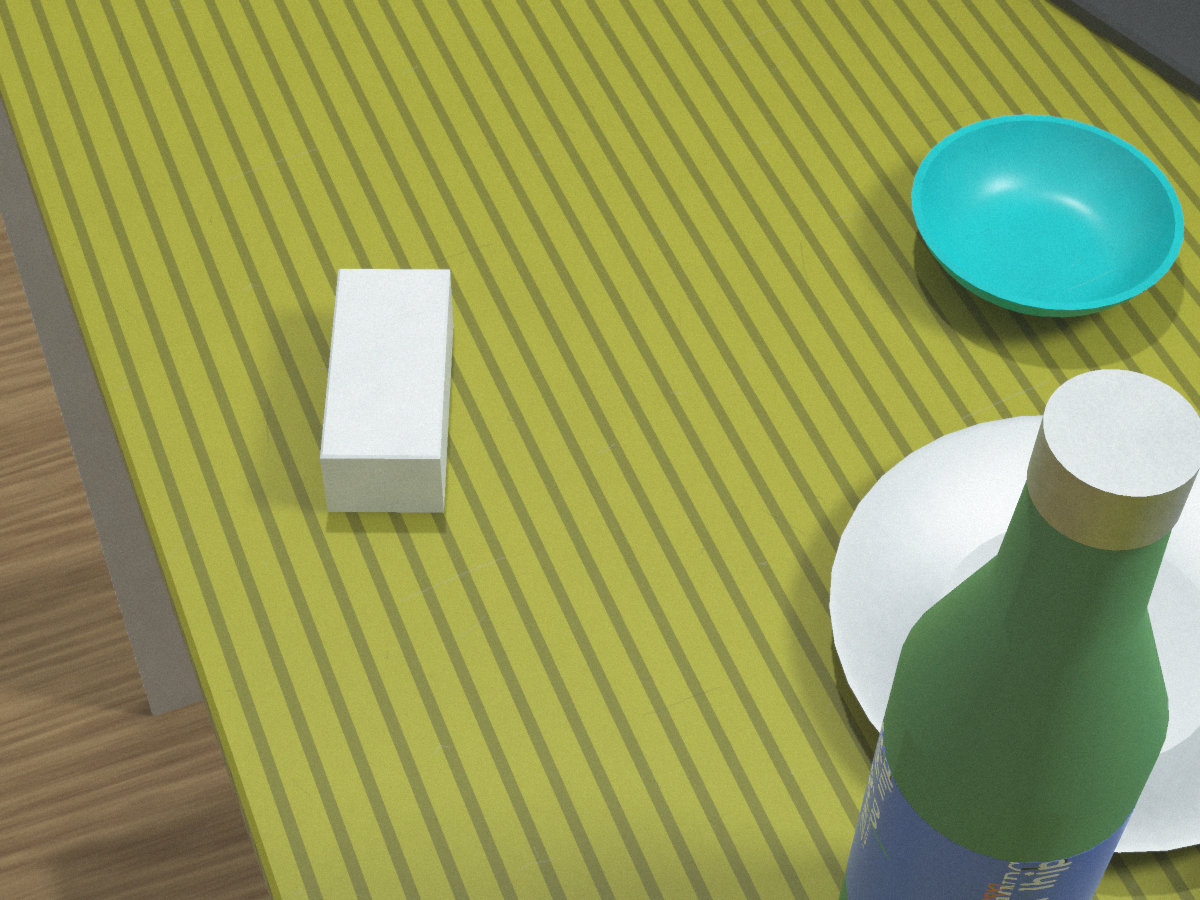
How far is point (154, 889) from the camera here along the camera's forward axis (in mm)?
1414

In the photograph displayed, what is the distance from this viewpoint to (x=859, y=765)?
1.966 ft

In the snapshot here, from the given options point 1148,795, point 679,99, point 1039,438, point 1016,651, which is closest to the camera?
point 1039,438

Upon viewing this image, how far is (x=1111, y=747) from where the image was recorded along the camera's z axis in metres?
0.430

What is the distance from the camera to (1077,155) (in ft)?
2.406

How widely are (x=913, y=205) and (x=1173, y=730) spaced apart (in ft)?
0.668

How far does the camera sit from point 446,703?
61.0 cm

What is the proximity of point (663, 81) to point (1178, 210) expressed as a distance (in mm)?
196

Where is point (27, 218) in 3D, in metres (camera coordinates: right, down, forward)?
(-0.304, -0.123, 1.095)

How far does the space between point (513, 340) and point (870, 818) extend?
257mm

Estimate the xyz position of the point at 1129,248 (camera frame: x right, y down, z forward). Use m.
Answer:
(0.184, -0.070, 0.717)

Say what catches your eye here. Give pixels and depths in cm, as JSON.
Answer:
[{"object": "bottle", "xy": [1037, 670], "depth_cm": 41.8}, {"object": "box", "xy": [388, 391], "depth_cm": 64.4}]

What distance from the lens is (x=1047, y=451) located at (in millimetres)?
380

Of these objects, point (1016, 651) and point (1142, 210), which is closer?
point (1016, 651)

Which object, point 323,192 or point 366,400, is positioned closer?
point 366,400

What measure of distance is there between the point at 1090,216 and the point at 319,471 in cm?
28.7

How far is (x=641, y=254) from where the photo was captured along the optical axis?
0.722 meters

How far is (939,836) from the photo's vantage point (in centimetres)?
46.0
